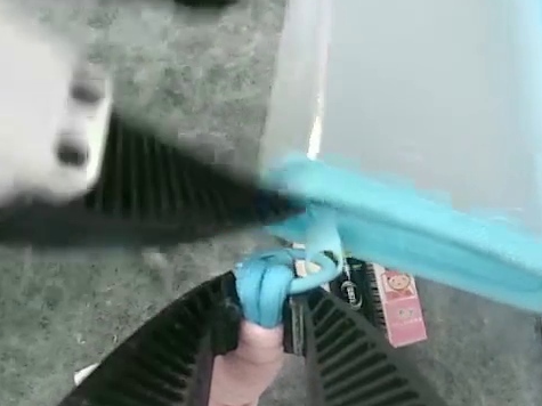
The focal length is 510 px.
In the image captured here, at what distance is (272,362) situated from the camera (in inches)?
4.99

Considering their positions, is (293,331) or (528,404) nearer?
(293,331)

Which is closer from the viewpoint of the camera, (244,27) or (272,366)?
(272,366)

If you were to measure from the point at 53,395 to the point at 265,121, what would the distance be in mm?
140

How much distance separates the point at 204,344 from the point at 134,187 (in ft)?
0.12

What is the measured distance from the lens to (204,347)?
105 mm

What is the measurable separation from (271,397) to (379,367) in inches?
4.79

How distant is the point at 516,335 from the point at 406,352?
52 mm

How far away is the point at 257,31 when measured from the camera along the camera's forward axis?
0.805 ft

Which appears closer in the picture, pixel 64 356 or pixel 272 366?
pixel 272 366

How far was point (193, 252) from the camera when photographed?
8.54 inches

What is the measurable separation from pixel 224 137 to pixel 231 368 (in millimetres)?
124

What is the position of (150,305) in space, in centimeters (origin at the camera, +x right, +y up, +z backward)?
(-4.9, -4.1, -21.1)

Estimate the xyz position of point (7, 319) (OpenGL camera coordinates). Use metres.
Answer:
(-0.102, -0.045, -0.205)

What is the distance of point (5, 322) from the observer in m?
0.20

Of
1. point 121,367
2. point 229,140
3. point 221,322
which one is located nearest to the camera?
point 121,367

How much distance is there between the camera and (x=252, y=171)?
0.23m

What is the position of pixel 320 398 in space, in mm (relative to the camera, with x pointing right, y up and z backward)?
(9, -35, -92)

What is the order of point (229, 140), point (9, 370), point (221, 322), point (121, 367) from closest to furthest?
point (121, 367), point (221, 322), point (9, 370), point (229, 140)

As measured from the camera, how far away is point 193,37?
0.24 metres

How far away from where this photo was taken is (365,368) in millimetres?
97

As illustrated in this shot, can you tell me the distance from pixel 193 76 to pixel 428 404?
0.19 m

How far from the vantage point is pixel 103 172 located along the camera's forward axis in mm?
89
